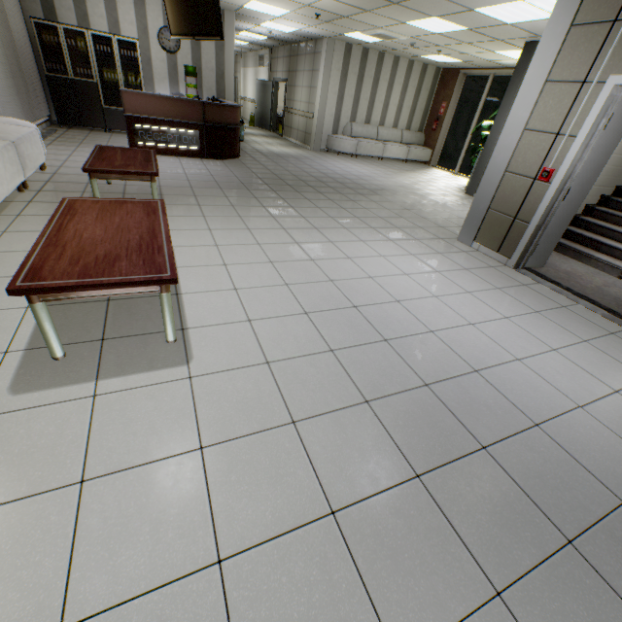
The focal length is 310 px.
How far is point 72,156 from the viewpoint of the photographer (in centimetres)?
600

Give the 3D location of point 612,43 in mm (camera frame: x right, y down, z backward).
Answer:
(3053, -2709, -3146)

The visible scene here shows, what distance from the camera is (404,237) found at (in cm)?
480

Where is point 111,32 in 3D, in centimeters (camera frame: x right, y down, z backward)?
(-519, -724, -809)

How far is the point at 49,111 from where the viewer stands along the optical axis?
318 inches

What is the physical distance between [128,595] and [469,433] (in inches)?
71.0

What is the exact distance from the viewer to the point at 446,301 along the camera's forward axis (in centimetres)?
325

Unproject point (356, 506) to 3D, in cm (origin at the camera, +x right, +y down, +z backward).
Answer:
(21, 91, -144)

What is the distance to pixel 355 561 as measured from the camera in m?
1.27

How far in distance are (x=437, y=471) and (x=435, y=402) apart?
498 millimetres

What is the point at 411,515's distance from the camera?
57.0 inches

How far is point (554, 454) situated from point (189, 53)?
1190 cm

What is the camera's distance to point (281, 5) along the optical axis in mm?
7324

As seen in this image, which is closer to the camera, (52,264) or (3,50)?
(52,264)

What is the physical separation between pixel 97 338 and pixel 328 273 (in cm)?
217

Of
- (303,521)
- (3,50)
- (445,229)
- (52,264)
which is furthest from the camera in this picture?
(3,50)

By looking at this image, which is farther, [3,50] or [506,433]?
[3,50]

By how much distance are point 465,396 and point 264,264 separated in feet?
7.41

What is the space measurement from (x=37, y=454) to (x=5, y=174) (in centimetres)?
373

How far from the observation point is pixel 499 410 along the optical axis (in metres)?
2.07

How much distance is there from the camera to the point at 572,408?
2189 mm

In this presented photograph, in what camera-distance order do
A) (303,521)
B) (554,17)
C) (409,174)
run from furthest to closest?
(409,174) > (554,17) > (303,521)

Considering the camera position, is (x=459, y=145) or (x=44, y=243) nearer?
(x=44, y=243)
